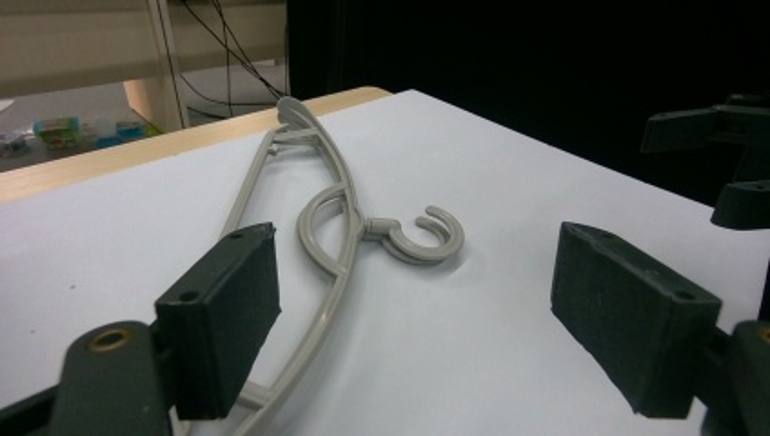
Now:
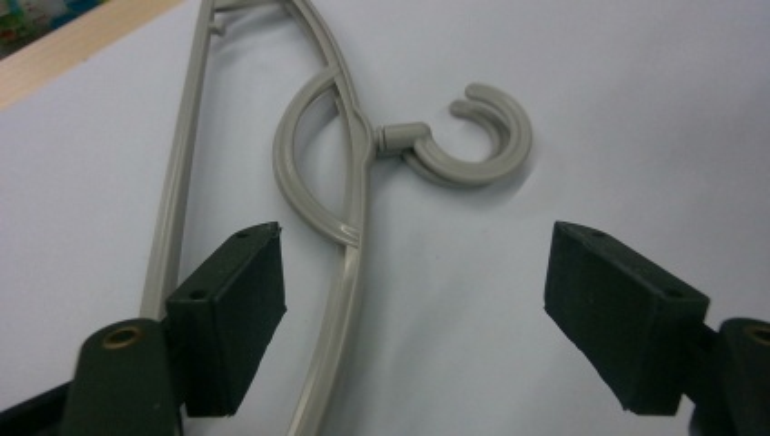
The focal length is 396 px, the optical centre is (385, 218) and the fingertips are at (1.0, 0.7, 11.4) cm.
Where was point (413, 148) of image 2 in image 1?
[388, 234]
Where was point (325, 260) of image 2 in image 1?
[319, 290]
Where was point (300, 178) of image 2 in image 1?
[313, 238]
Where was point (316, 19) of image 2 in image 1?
[338, 157]
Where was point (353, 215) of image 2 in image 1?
[344, 261]
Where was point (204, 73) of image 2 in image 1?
[259, 173]
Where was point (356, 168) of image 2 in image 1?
[350, 238]
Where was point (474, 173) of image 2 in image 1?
[426, 252]
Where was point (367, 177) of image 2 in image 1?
[357, 245]
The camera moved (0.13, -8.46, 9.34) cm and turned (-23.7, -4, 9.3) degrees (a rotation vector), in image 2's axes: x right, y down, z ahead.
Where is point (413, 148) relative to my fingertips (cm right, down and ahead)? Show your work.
In image 1: (388, 234)
Lens distortion: small
With the camera's turn undone = (388, 234) rotated by (23.7, 4, -9.3) degrees = (406, 60)
Disparity in y = 60 - 148 = -88 px
Pixels from centre = 60 - 218 = -158 px
Depth = (focal length * move down - pixels from centre * move ahead) / disparity = (396 * (-8.46) - (-158) * 9.34) / (-88) = (-3350.16 - (-1475.72)) / (-88) = -1874.44 / (-88) = 21.3 cm
Right of the camera = (x - centre x) * depth / focal length = (413 - 385) * 21.3 / 396 = 1.5 cm
Down from the camera = (y - centre y) * depth / focal length = (148 - 218) * 21.3 / 396 = -3.8 cm
Offset = (right, down, depth) - fingertips = (1.5, -3.8, 21.3) - (1.0, 0.7, 11.4) = (0.5, -4.5, 9.9) cm
Between the fingers? no
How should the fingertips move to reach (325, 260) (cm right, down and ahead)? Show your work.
In image 1: (319, 290)
Lens distortion: small
With the camera's turn undone = (319, 290) rotated by (23.7, 4, -9.3) degrees = (346, 132)
Disparity in y = 132 - 260 = -128 px
Pixels from centre = 132 - 218 = -86 px
Depth = (focal length * move down - pixels from centre * move ahead) / disparity = (396 * (-8.46) - (-86) * 9.34) / (-128) = (-3350.16 - (-803.24)) / (-128) = -2546.92 / (-128) = 19.9 cm
Right of the camera = (x - centre x) * depth / focal length = (325 - 385) * 19.9 / 396 = -3.0 cm
Down from the camera = (y - centre y) * depth / focal length = (260 - 218) * 19.9 / 396 = 2.1 cm
Offset = (right, down, depth) - fingertips = (-3.0, 2.1, 19.9) - (1.0, 0.7, 11.4) = (-4.0, 1.4, 8.5) cm
Between the fingers? no
